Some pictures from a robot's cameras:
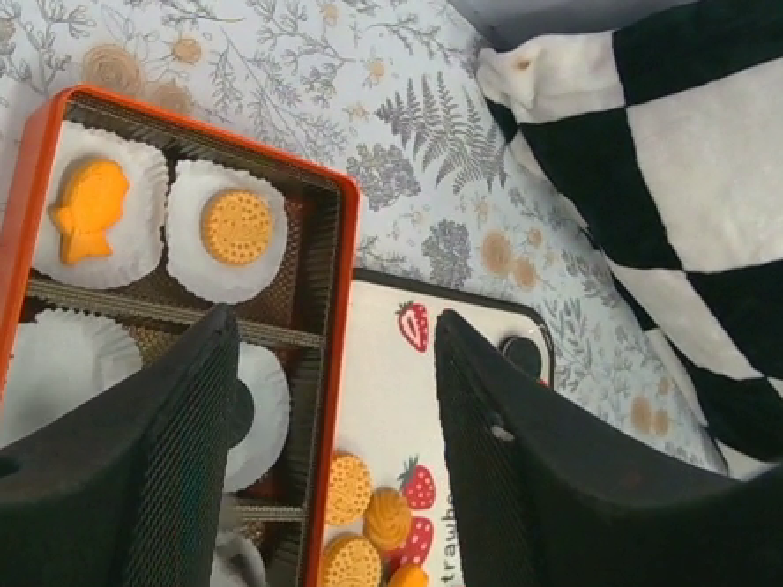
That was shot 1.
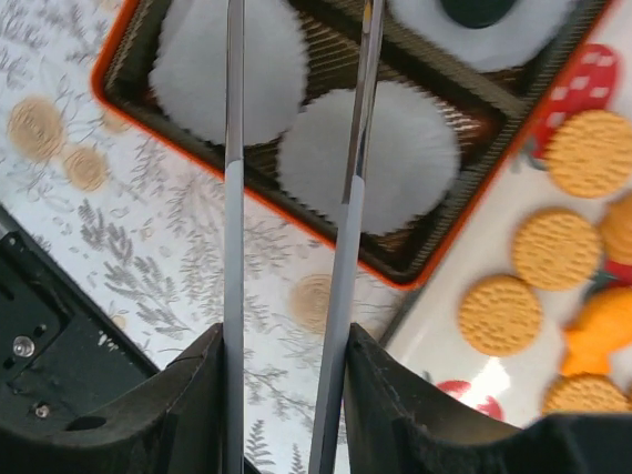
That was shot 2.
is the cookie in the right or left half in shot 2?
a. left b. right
b. right
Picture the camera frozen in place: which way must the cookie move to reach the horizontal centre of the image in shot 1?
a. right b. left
a. right
